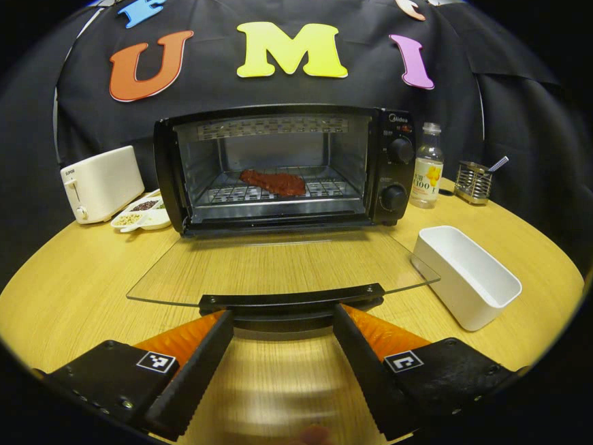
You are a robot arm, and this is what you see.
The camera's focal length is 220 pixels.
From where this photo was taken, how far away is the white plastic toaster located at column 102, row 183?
about 30.3 centimetres

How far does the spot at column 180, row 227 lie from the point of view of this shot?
about 26.3 centimetres

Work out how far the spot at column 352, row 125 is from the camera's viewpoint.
about 24.7 centimetres

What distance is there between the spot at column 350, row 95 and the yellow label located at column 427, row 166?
about 36.1 centimetres

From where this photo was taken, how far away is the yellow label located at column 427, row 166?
about 32.5 centimetres

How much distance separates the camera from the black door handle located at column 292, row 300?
about 14.5 centimetres

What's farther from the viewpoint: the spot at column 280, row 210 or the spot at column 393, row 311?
the spot at column 280, row 210

